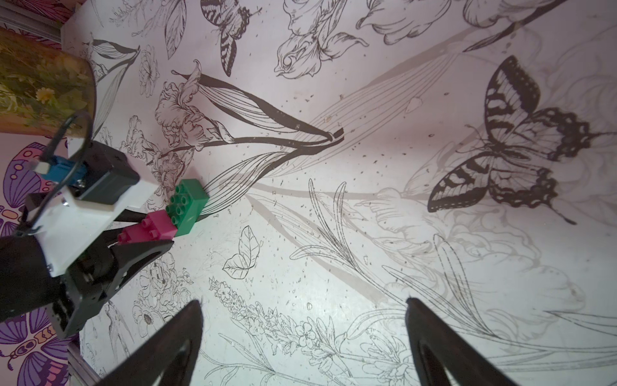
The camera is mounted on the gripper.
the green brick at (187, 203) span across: 3.8 cm
